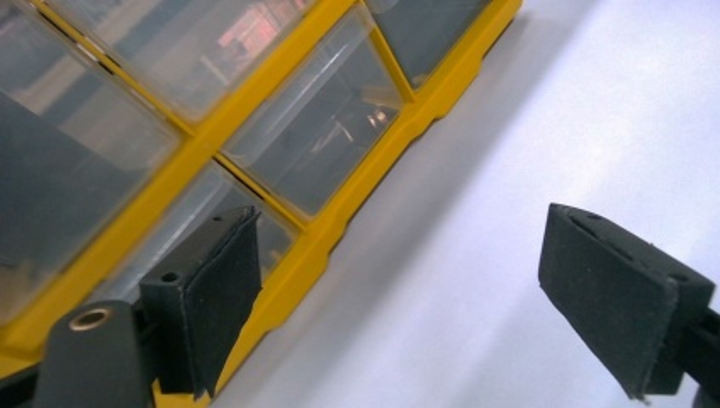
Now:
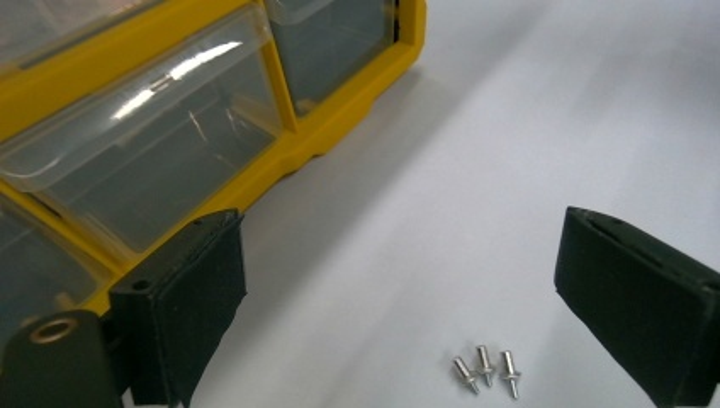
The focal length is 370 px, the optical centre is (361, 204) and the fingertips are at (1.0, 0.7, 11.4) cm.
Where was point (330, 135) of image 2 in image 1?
[445, 97]
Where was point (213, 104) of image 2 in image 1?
[348, 101]
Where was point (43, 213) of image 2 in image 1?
[253, 184]
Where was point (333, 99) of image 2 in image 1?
[442, 66]
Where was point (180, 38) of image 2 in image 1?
[310, 47]
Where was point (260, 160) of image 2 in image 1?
[389, 131]
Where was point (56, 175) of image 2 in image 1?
[255, 156]
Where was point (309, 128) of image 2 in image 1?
[425, 95]
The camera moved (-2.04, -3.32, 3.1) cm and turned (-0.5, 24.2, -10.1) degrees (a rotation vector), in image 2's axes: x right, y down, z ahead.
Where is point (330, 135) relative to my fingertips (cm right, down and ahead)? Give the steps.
Same point in image 1: (445, 97)
Lens distortion: small
Without the rotation = (445, 97) rotated by (0.5, -24.2, 10.1) degrees = (305, 98)
Parallax in y = 98 - 135 = -37 px
Pixels from centre = 98 - 204 = -106 px
Depth = (focal length · move down - pixels from centre · move ahead) / parallax = (370 · (-3.32) - (-106) · 3.1) / (-37) = (-1228.4 - (-328.6)) / (-37) = -899.8 / (-37) = 24.3 cm
Right of the camera = (x - centre x) · depth / focal length = (330 - 361) · 24.3 / 370 = -2.0 cm
Down from the camera = (y - centre y) · depth / focal length = (135 - 204) · 24.3 / 370 = -4.5 cm
From the fingertips = (right, down, depth) - fingertips = (-2.0, -4.5, 24.3) - (1.0, 0.7, 11.4) = (-3.0, -5.2, 12.9) cm
If I closed now, would that point be between the fingertips? no
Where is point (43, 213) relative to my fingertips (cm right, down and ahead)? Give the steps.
Same point in image 1: (253, 184)
Lens distortion: small
Without the rotation = (253, 184) rotated by (0.5, -24.2, 10.1) degrees = (54, 135)
Parallax in y = 135 - 213 = -78 px
Pixels from centre = 135 - 204 = -69 px
Depth = (focal length · move down - pixels from centre · move ahead) / parallax = (370 · (-3.32) - (-69) · 3.1) / (-78) = (-1228.4 - (-213.9)) / (-78) = -1014.5 / (-78) = 13.0 cm
Right of the camera = (x - centre x) · depth / focal length = (43 - 361) · 13.0 / 370 = -11.2 cm
Down from the camera = (y - centre y) · depth / focal length = (213 - 204) · 13.0 / 370 = 0.3 cm
From the fingertips = (right, down, depth) - fingertips = (-11.2, 0.3, 13.0) - (1.0, 0.7, 11.4) = (-12.2, -0.4, 1.6) cm
If I closed now, would that point be between the fingertips? no
